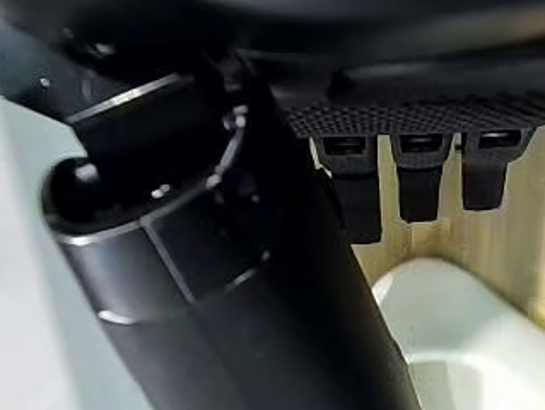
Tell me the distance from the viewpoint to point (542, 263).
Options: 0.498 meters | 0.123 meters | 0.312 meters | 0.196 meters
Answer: 0.196 meters
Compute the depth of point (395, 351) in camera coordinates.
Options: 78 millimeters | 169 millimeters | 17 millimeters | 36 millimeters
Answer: 78 millimeters
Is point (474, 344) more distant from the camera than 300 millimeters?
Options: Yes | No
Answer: No
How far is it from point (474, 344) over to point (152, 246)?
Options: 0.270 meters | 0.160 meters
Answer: 0.160 meters
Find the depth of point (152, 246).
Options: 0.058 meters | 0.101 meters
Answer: 0.058 meters
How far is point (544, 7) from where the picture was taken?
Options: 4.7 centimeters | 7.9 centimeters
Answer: 4.7 centimeters
